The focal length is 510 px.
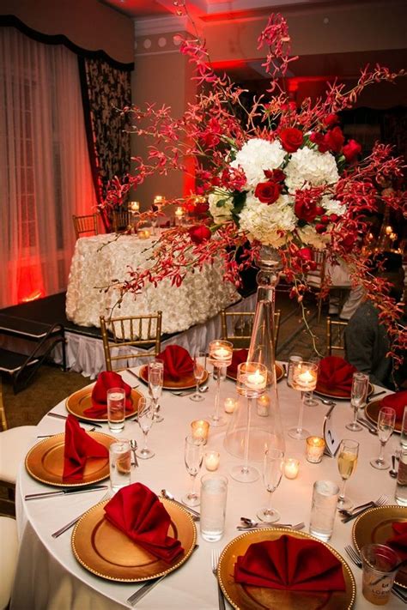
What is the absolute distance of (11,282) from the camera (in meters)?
5.18

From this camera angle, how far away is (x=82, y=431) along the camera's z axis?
162 centimetres

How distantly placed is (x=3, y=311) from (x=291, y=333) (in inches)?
113

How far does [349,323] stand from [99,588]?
76.6 inches

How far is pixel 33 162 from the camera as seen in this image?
5.30m

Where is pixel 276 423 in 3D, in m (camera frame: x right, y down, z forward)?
(0.24, 0.39, 1.67)

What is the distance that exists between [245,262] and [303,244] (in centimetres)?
19

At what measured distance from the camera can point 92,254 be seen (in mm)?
4301

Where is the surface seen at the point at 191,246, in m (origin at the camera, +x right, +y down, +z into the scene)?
(-0.04, -0.18, 1.59)

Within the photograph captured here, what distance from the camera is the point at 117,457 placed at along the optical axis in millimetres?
1367

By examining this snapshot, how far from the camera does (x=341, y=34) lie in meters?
5.96

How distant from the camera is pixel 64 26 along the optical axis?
5211 millimetres

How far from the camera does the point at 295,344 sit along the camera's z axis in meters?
5.03

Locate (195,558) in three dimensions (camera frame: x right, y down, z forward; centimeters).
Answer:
(-2, 62, 124)

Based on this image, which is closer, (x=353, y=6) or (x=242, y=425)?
(x=242, y=425)

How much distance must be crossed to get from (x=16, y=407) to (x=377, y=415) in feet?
8.51

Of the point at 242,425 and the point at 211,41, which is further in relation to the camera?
the point at 211,41

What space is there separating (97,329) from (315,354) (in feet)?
6.22

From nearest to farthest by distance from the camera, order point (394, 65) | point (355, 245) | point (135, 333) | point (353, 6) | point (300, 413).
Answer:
point (355, 245), point (300, 413), point (135, 333), point (353, 6), point (394, 65)

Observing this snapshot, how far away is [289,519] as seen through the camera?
1.40 meters

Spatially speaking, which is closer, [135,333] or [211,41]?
[135,333]

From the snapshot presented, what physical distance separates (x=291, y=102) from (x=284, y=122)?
0.08 m

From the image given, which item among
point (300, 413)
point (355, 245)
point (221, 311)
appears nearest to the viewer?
point (355, 245)
